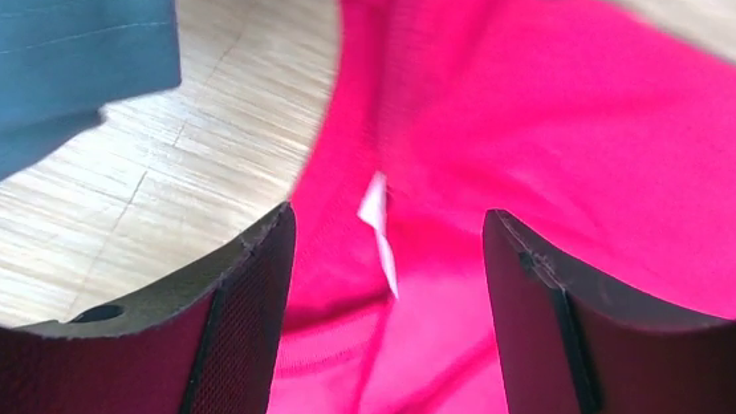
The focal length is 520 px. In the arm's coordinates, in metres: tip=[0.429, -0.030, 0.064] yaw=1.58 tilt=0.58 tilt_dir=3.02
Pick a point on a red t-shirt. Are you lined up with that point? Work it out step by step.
Red t-shirt: at (496, 86)
Where the gripper would land: (382, 158)
Gap right in the picture ≈ 0.042 m
Gap up in the picture ≈ 0.028 m
Picture right, in the arm's axes = (cos(yaw), sin(yaw)) = (cos(1.58), sin(1.58)) = (-0.009, 1.000)
Picture up, in the arm's axes = (-sin(yaw), cos(yaw)) = (-1.000, -0.009)
Move = gap right × picture right + gap up × picture up = 0.042 × (-0.009, 1.000) + 0.028 × (-1.000, -0.009) = (-0.028, 0.042) m
Target = tip + move = (0.429, -0.030) + (-0.028, 0.042) = (0.401, 0.012) m
Distance to move = √((-0.028)² + 0.042²) = 0.050 m
Lined up (within 0.02 m)? 0.050 ≥ 0.02, so no
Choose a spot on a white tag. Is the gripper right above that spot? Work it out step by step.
White tag: at (371, 210)
Where the gripper would land: (382, 158)
Gap right in the picture ≈ -0.004 m
Gap up in the picture ≈ -0.022 m
Picture right, in the arm's axes = (cos(yaw), sin(yaw)) = (cos(1.58), sin(1.58)) = (-0.009, 1.000)
Picture up, in the arm's axes = (-sin(yaw), cos(yaw)) = (-1.000, -0.009)
Move = gap right × picture right + gap up × picture up = -0.004 × (-0.009, 1.000) + (-0.022) × (-1.000, -0.009) = (0.022, -0.004) m
Target = tip + move = (0.429, -0.030) + (0.022, -0.004) = (0.451, -0.034) m
Distance to move = √(0.022² + (-0.004)²) = 0.022 m
Lined up (within 0.02 m)? 0.022 ≥ 0.02, so no
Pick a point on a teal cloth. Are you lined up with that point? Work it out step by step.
Teal cloth: at (77, 13)
Where the gripper would land: (382, 158)
Gap right in the picture ≈ -0.061 m
Gap up in the picture ≈ 0.058 m
Picture right, in the arm's axes = (cos(yaw), sin(yaw)) = (cos(1.58), sin(1.58)) = (-0.009, 1.000)
Picture up, in the arm's axes = (-sin(yaw), cos(yaw)) = (-1.000, -0.009)
Move = gap right × picture right + gap up × picture up = -0.061 × (-0.009, 1.000) + 0.058 × (-1.000, -0.009) = (-0.057, -0.062) m
Target = tip + move = (0.429, -0.030) + (-0.057, -0.062) = (0.372, -0.092) m
Distance to move = √((-0.057)² + (-0.062)²) = 0.084 m
Lined up (within 0.02 m)? 0.084 ≥ 0.02, so no
